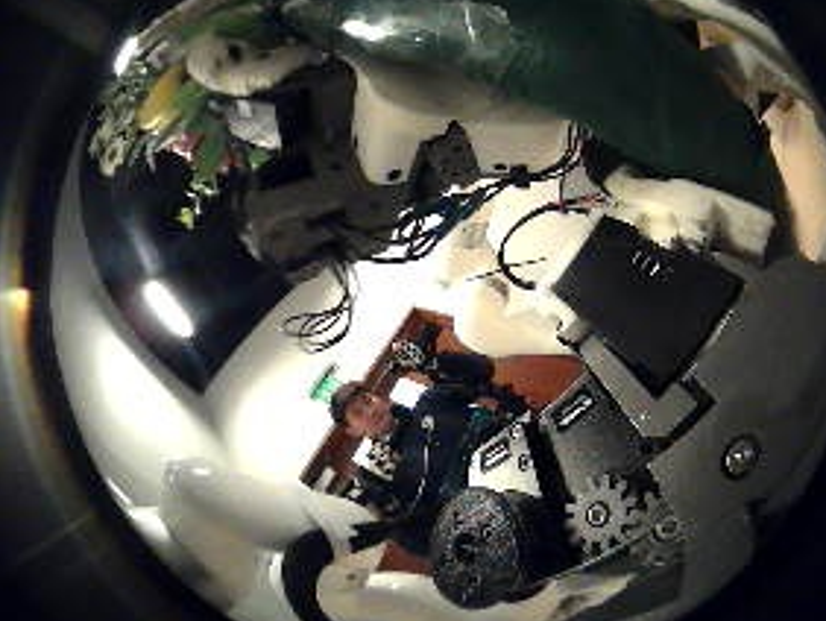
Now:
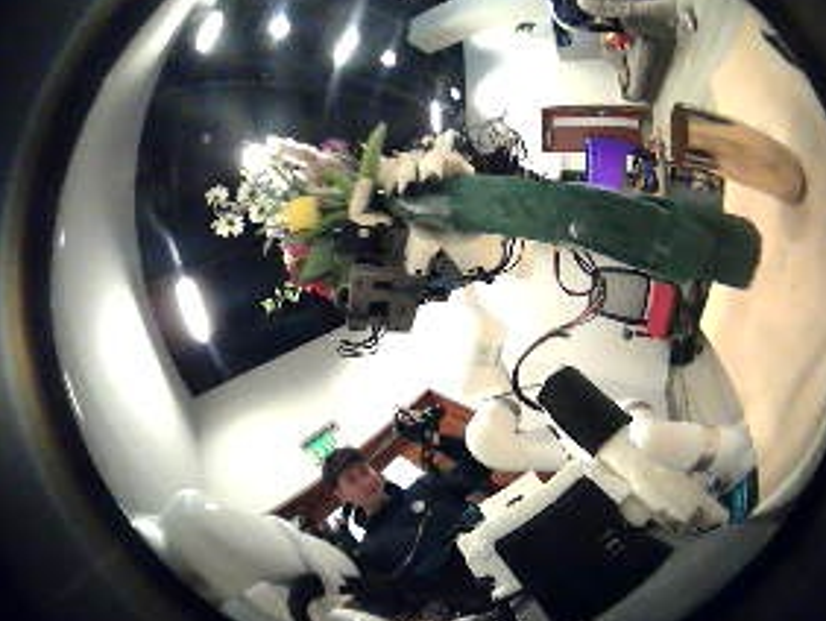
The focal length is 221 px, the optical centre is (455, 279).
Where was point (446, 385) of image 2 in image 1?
[431, 299]
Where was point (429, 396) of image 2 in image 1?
[415, 315]
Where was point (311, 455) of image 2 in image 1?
[321, 402]
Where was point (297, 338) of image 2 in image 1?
[275, 295]
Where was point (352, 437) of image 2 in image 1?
[354, 372]
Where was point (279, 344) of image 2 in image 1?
[260, 306]
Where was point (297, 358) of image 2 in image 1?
[281, 314]
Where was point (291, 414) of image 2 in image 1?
[292, 370]
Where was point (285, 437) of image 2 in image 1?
[293, 394]
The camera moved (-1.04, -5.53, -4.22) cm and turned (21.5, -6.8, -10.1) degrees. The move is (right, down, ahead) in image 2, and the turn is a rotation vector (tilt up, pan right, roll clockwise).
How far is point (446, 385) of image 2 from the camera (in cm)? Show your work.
Match in image 1: (431, 299)
Lens distortion: small
With the camera's turn undone = (431, 299) rotated by (-21.5, 6.8, 10.1) degrees = (445, 386)
Disparity in x = 445 - 446 = -1 px, too small to triangulate
Estimated depth ≈ 183.7 cm
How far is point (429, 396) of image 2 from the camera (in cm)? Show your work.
Match in image 1: (415, 315)
Lens distortion: too large to triangulate
Estimated depth ≈ 178.2 cm
